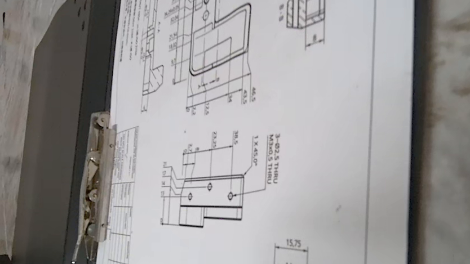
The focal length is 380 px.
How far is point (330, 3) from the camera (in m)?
0.126
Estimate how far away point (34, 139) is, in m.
0.392
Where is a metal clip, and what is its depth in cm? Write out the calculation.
Location: (95, 187)
Opposite edges: (87, 259), (103, 112)
Size in pixels = sqrt((103 - 87)^2 + (259 - 112)^2) = 148 px
Real size ≈ 9.6 cm
Depth = focal length * real size / size in pixels = 380 * 9.6 / 148 = 24.6 cm
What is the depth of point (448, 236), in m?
0.095
